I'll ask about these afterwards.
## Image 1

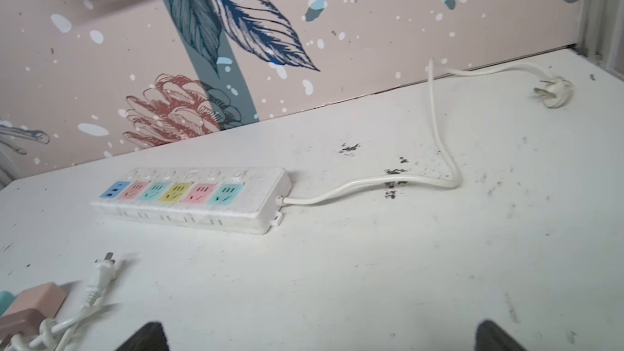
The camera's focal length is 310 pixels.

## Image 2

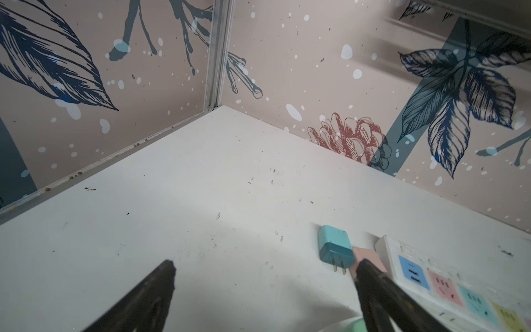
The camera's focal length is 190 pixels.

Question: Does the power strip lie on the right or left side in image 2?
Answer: right

